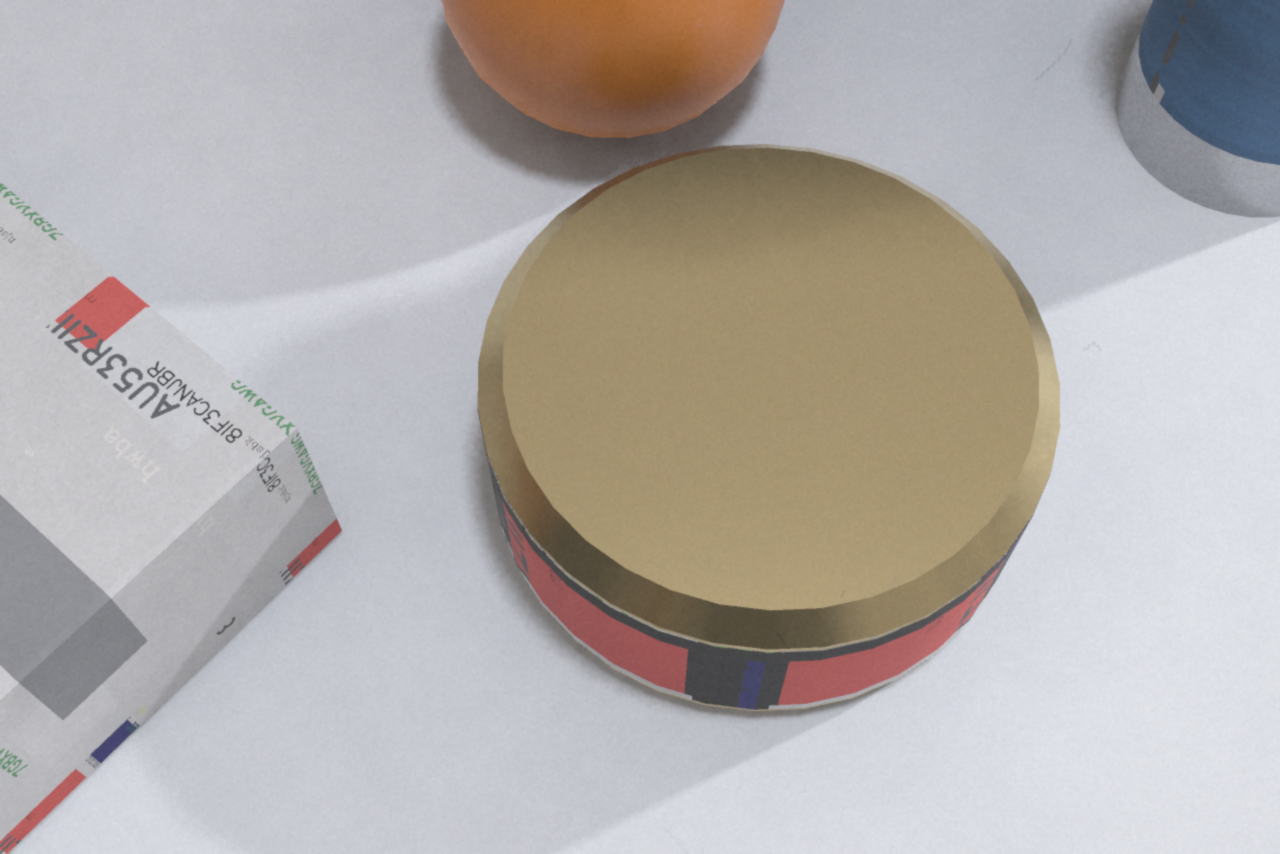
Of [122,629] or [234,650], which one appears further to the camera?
[234,650]

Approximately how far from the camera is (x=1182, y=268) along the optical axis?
0.259 meters

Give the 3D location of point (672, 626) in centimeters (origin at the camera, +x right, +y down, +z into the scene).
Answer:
(0.4, 2.7, 19.3)

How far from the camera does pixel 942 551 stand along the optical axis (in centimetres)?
19.5

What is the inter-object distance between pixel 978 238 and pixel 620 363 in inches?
2.30

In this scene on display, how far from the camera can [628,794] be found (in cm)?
21.4

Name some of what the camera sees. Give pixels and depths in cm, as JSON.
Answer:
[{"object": "can", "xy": [764, 423], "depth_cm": 20.4}]

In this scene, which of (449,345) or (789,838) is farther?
(449,345)

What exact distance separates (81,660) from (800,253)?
11.6 centimetres

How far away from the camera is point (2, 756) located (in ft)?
0.633

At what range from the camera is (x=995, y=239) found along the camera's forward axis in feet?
0.858

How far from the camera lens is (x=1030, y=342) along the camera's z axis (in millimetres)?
210

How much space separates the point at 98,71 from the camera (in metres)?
0.280

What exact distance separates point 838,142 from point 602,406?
9.4cm

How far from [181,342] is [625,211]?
68 millimetres

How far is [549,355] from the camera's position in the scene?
20.9 cm

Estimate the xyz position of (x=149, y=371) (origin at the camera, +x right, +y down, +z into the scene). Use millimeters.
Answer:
(-70, -8, 206)

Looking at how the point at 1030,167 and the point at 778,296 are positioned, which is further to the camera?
the point at 1030,167
